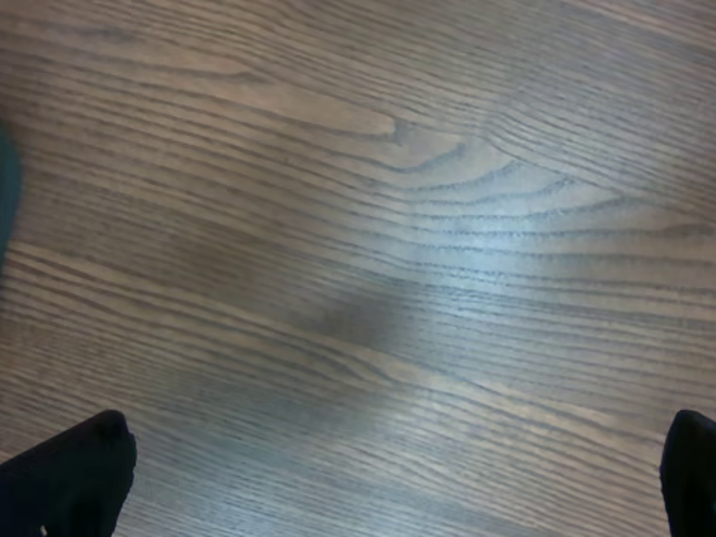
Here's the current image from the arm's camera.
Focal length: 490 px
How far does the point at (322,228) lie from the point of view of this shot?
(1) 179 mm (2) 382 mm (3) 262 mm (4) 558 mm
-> 3
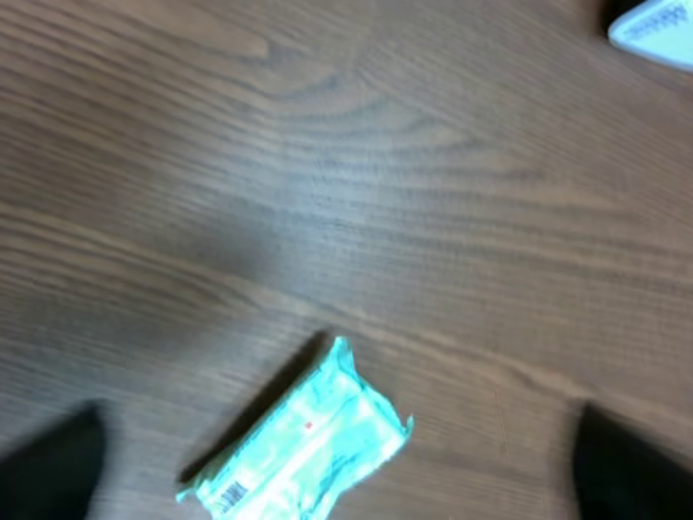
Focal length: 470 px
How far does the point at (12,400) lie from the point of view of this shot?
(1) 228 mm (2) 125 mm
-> 1
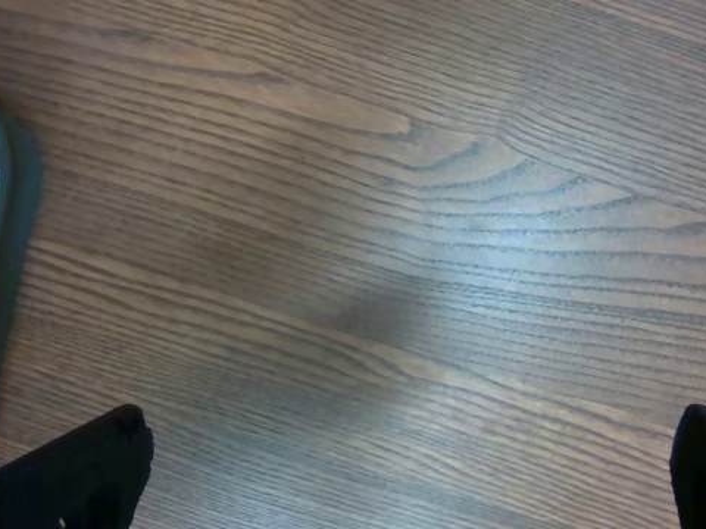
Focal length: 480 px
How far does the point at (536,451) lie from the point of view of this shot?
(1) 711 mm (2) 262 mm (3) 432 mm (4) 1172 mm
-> 2
